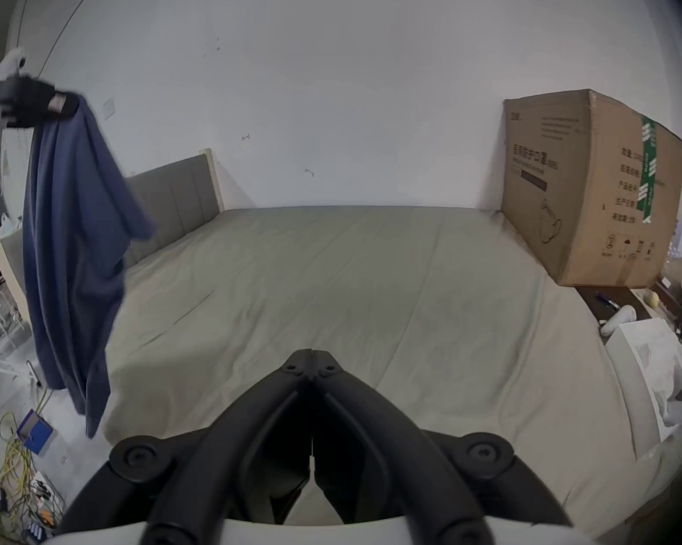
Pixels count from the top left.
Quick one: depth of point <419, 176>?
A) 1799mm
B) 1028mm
B) 1028mm
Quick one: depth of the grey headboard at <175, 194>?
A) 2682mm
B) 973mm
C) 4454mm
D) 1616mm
B) 973mm
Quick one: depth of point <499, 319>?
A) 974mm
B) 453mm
B) 453mm
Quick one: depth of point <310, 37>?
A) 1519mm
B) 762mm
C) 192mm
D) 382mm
B) 762mm
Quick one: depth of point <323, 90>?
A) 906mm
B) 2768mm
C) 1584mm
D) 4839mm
A) 906mm
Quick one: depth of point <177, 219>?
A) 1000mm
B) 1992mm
A) 1000mm
